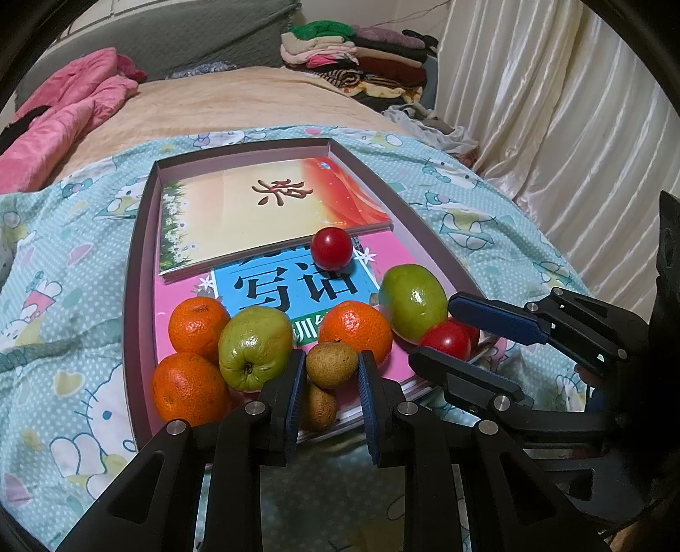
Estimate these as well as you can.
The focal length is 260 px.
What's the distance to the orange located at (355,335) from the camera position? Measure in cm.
Looks like 13.0 centimeters.
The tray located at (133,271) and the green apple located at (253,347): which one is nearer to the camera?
The green apple is nearer.
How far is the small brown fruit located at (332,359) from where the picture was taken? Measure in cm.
Estimated at 10.9 centimeters.
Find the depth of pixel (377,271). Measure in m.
Close to 0.208 meters.
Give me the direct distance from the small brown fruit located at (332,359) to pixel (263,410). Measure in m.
Looks like 0.042 meters.
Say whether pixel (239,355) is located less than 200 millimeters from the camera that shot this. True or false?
True.
